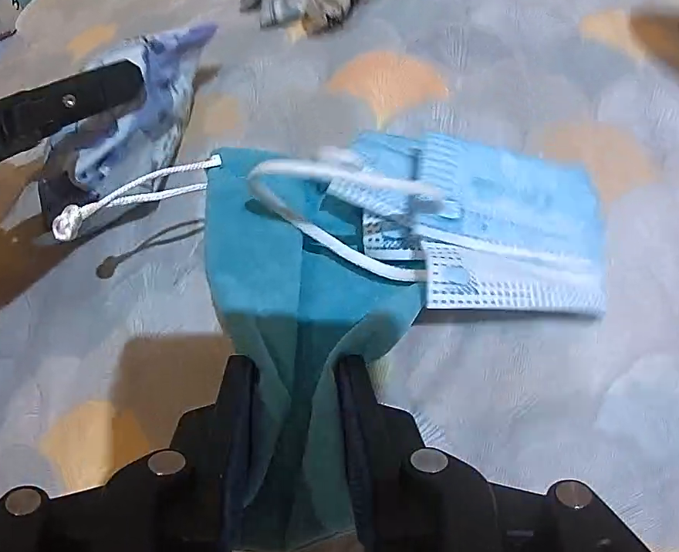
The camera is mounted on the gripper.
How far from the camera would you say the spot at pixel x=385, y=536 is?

About 68 mm

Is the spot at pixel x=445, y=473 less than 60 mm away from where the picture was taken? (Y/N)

N

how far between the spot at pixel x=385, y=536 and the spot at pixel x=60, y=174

About 181 mm

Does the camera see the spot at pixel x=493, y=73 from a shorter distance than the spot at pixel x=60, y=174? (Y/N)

N

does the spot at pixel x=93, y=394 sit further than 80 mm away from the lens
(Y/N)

Y

